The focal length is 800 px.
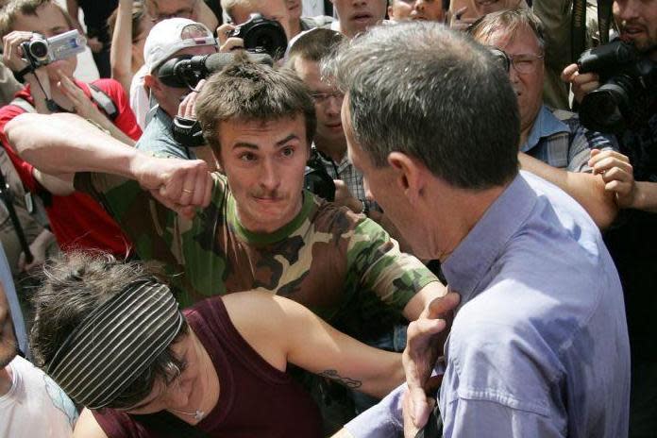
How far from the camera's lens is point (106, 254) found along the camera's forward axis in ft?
6.42

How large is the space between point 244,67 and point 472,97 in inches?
48.9

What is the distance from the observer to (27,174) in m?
3.27

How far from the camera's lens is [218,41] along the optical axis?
3812 mm

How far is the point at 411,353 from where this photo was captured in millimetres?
1515

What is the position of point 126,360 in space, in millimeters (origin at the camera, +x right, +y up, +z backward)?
(-422, -296, -1675)

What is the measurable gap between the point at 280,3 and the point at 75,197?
1323mm

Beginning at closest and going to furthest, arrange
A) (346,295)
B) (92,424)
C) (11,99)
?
(92,424)
(346,295)
(11,99)

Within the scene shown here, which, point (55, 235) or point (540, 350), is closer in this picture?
point (540, 350)

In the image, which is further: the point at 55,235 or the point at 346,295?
the point at 55,235

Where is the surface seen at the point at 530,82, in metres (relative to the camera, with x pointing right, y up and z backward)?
(0.70, 0.47, -2.75)

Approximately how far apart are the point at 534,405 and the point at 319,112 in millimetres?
2010

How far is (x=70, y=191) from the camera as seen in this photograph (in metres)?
3.16

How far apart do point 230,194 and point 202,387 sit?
0.74 m

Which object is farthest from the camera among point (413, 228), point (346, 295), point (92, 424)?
point (346, 295)

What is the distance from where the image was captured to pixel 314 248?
2.21 meters

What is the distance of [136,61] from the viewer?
473cm

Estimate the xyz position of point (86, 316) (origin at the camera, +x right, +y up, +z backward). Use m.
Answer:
(-0.51, -0.21, -1.69)

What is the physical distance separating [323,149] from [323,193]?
53cm

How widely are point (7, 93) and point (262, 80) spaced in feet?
6.74

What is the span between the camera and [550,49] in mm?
3273

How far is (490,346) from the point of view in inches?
46.0
